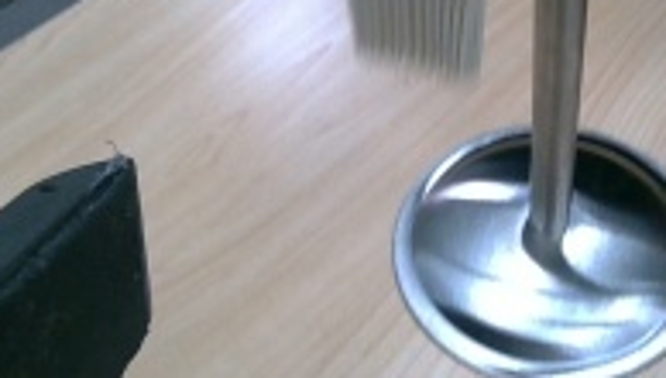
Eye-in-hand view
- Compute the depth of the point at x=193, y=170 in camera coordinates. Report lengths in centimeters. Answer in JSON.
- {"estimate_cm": 42.2}
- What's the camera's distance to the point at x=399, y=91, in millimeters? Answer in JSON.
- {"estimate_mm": 434}
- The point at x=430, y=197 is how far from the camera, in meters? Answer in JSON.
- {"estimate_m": 0.377}
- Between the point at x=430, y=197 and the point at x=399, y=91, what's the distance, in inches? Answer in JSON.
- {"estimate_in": 3.3}
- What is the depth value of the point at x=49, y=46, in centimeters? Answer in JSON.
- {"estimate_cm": 51.4}
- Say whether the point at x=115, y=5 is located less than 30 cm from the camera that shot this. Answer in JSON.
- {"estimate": false}
